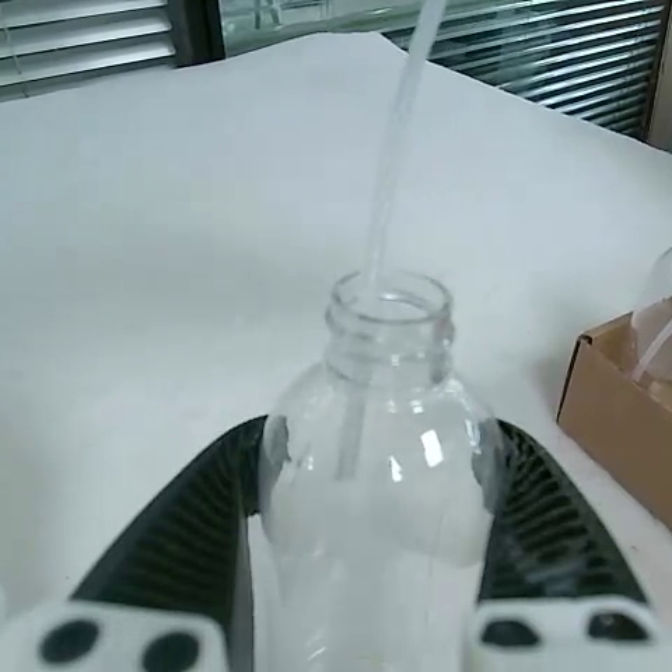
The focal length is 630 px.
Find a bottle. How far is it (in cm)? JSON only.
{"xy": [380, 451], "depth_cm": 12.2}
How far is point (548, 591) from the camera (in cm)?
8.4
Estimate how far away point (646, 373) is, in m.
0.23
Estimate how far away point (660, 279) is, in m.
0.22
